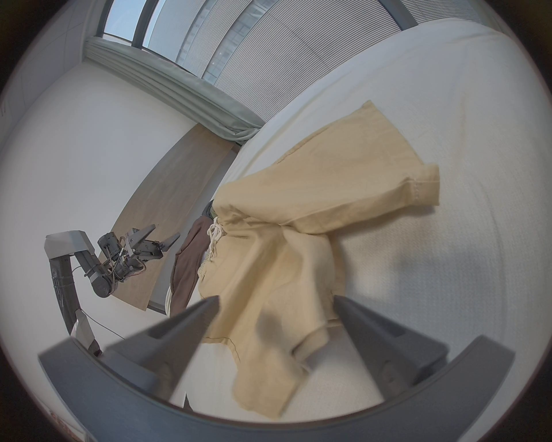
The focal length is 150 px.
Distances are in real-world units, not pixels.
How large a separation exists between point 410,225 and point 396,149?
85 mm

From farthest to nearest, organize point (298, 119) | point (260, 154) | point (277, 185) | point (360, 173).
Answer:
point (260, 154) > point (298, 119) > point (277, 185) > point (360, 173)

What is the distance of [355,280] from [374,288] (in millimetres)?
16

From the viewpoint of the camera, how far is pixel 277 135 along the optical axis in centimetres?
49.6

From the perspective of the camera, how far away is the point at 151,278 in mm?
678

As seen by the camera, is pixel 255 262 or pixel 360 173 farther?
pixel 255 262

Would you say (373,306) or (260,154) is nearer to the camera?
(373,306)

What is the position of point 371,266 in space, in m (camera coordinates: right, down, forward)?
(0.070, 0.032, 0.095)

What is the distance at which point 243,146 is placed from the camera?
1.20 meters

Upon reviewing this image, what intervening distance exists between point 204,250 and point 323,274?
40.0cm

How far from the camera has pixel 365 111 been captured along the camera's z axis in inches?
7.04

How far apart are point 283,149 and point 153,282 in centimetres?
96.2

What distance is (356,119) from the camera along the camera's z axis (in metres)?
0.19

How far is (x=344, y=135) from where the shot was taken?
186 mm

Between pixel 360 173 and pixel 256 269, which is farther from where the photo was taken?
pixel 256 269

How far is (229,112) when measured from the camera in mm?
980

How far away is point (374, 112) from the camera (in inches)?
6.39

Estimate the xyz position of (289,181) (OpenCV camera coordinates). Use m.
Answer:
(0.021, -0.059, 0.215)

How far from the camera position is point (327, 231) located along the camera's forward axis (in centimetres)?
11.3

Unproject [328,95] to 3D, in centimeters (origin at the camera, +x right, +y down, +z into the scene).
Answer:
(15.9, -38.0, 35.1)

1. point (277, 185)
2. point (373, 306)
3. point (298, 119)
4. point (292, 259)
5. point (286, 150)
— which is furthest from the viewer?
point (298, 119)

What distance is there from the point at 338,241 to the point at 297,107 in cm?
68.7

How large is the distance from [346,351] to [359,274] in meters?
0.06
